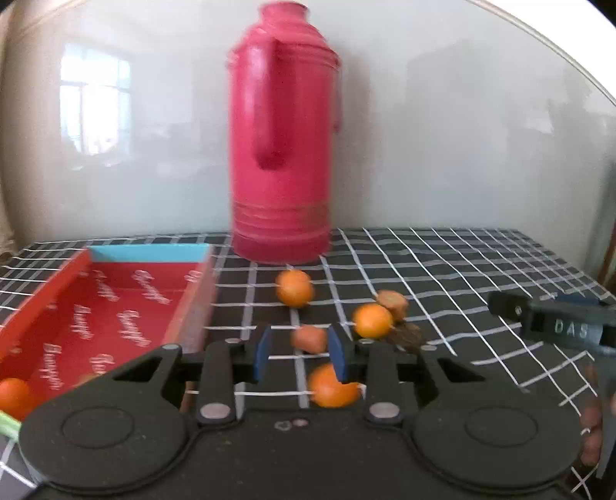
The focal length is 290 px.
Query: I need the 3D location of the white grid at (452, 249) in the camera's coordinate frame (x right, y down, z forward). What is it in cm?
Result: (25.2, -1.9, 43.2)
